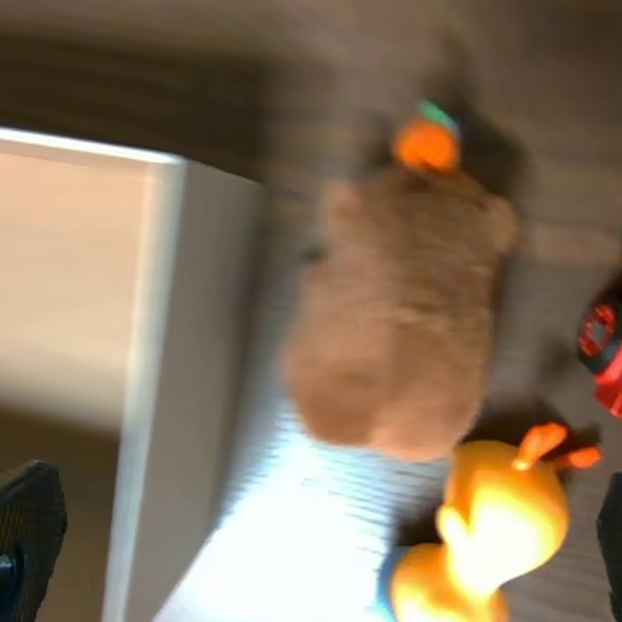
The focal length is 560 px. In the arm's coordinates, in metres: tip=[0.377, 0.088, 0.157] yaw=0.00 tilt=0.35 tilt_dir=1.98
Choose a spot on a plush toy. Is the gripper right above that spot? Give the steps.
Plush toy: pixel (391, 330)
Going straight down, the gripper lands at: (363, 388)
Gap right in the image ≈ 0.009 m
Gap up in the image ≈ 0.020 m
Image right, in the arm's axes = (cos(yaw), sin(yaw)) = (cos(0.00), sin(0.00)) = (1.000, 0.000)
Image up, in the arm's axes = (-sin(yaw), cos(yaw)) = (0.000, 1.000)
Move = gap right × image right + gap up × image up = 0.009 × (1.000, 0.000) + 0.020 × (0.000, 1.000) = (0.009, 0.020) m
Target = tip + move = (0.377, 0.088) + (0.009, 0.020) = (0.386, 0.108) m
Length of the move = √(0.009² + 0.020²) = 0.022 m
Lined up (within 0.02 m)? 0.022 ≥ 0.02, so no
